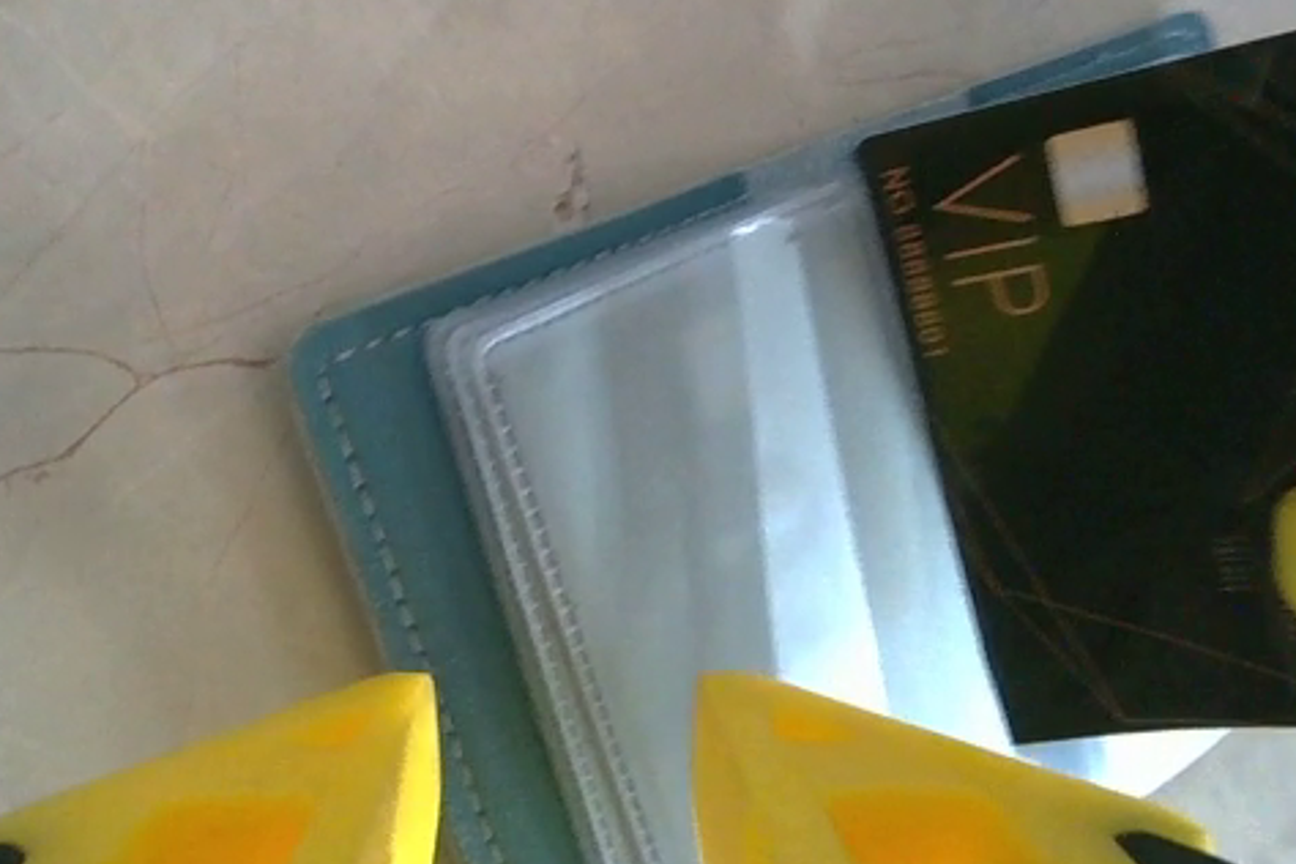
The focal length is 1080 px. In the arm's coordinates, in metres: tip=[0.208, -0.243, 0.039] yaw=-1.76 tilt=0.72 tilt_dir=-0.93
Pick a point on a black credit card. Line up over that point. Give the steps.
Black credit card: pixel (1163, 326)
Going straight down, the gripper lands at: (471, 679)
Error right in the image ≈ 0.073 m
Error up in the image ≈ 0.035 m
Image right, in the arm's axes = (cos(yaw), sin(yaw)) = (cos(-1.76), sin(-1.76)) = (-0.188, -0.982)
Image up, in the arm's axes = (-sin(yaw), cos(yaw)) = (0.982, -0.188)
Move = error right × image right + error up × image up = 0.073 × (-0.188, -0.982) + 0.035 × (0.982, -0.188) = (0.021, -0.078) m
New position = tip + move = (0.208, -0.243) + (0.021, -0.078) = (0.229, -0.321) m
Distance to move = √(0.021² + (-0.078)²) = 0.081 m
Already lined up (within 0.02 m)? 0.081 ≥ 0.02, so no
